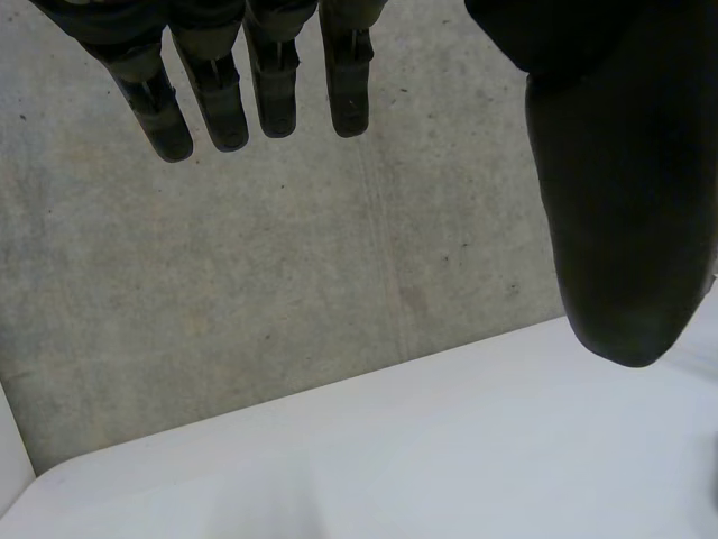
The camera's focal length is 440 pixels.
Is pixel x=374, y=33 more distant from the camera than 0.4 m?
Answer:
Yep
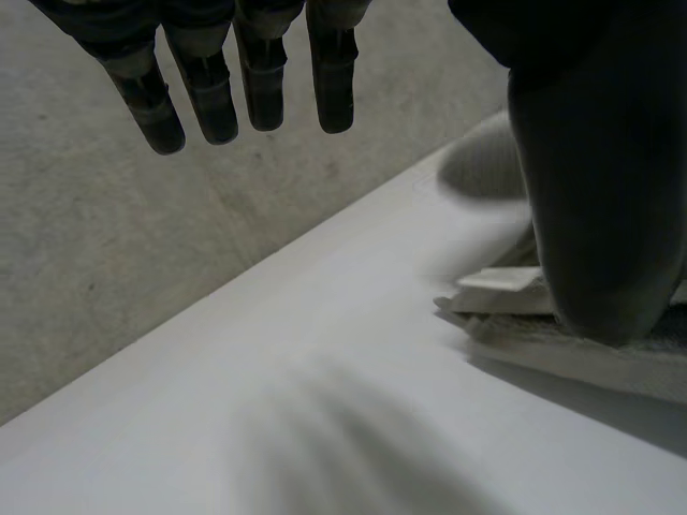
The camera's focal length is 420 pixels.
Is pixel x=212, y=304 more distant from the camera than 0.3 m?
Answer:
Yep
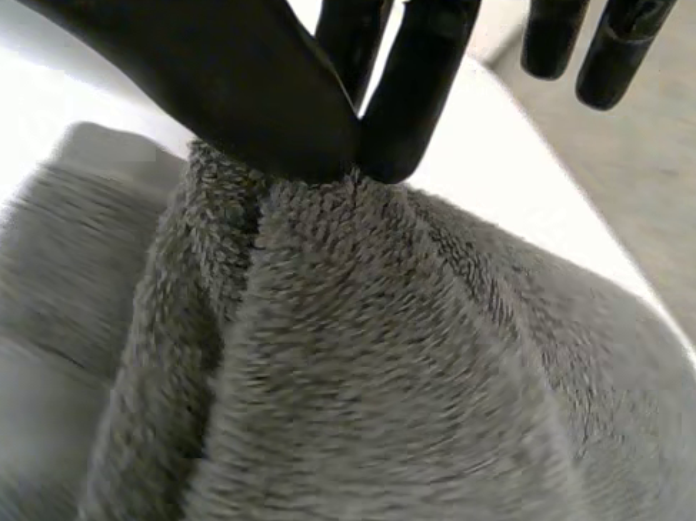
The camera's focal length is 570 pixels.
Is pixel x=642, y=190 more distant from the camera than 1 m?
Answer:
Nope
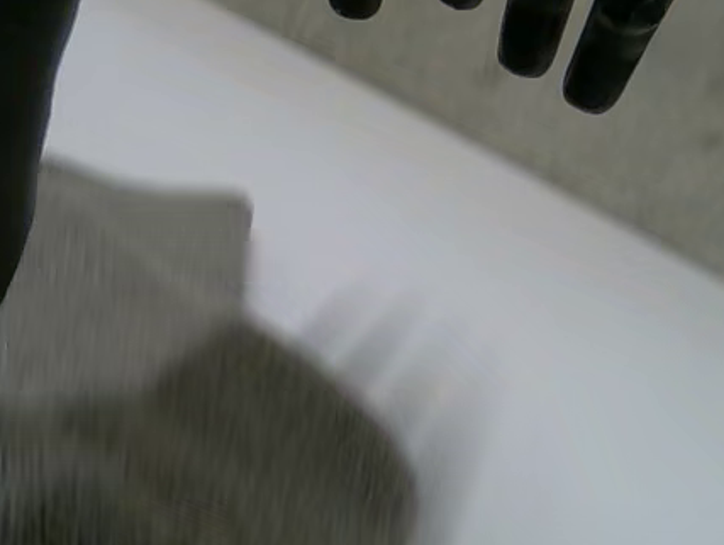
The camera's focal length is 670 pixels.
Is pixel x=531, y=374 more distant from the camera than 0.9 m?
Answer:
Nope
